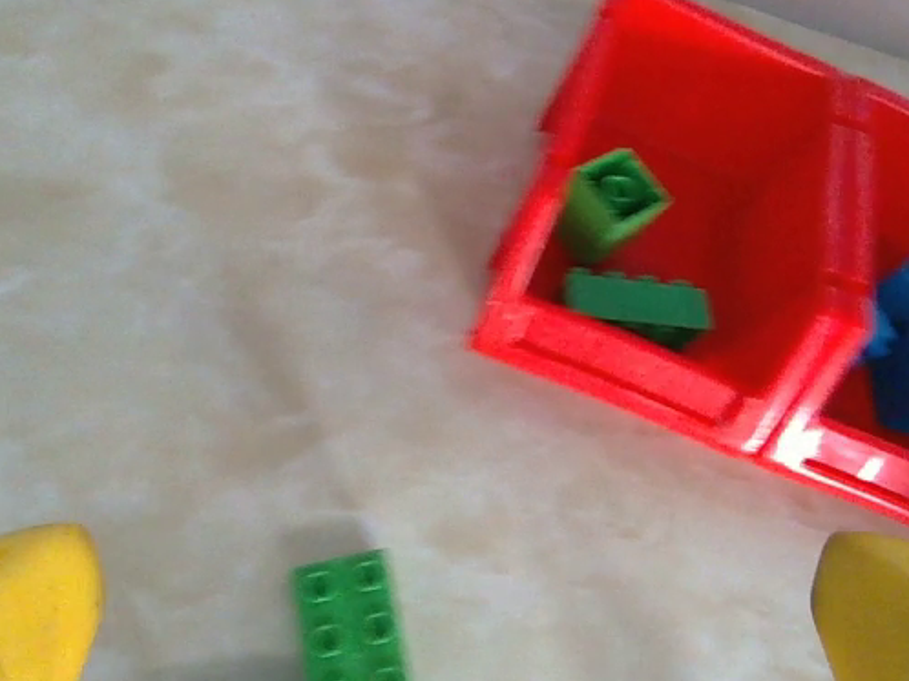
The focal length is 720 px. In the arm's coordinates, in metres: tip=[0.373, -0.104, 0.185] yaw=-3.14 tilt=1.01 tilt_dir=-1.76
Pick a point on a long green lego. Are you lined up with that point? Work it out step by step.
Long green lego: pixel (355, 649)
Going straight down, the gripper lands at: (314, 649)
Offset right in the picture ≈ 0.013 m
Offset up in the picture ≈ 0.001 m
Picture right, in the arm's axes = (cos(yaw), sin(yaw)) = (cos(-3.14), sin(-3.14)) = (-1.000, -0.002)
Picture up, in the arm's axes = (-sin(yaw), cos(yaw)) = (0.002, -1.000)
Move = offset right × picture right + offset up × picture up = 0.013 × (-1.000, -0.002) + 0.001 × (0.002, -1.000) = (-0.013, -0.001) m
Goal = tip + move = (0.373, -0.104) + (-0.013, -0.001) = (0.360, -0.105) m
Length of the move = √((-0.013)² + (-0.001)²) = 0.013 m
Lined up (within 0.02 m)? 0.013 < 0.02, so yes
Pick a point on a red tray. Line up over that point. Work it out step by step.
Red tray: pixel (610, 375)
Going straight down, the gripper lands at: (314, 649)
Offset right in the picture ≈ 0.101 m
Offset up in the picture ≈ 0.098 m
Picture right, in the arm's axes = (cos(yaw), sin(yaw)) = (cos(-3.14), sin(-3.14)) = (-1.000, -0.002)
Picture up, in the arm's axes = (-sin(yaw), cos(yaw)) = (0.002, -1.000)
Move = offset right × picture right + offset up × picture up = 0.101 × (-1.000, -0.002) + 0.098 × (0.002, -1.000) = (-0.101, -0.098) m
Goal = tip + move = (0.373, -0.104) + (-0.101, -0.098) = (0.272, -0.202) m
Length of the move = √((-0.101)² + (-0.098)²) = 0.141 m
Lined up already (within 0.02 m)? 0.141 ≥ 0.02, so no
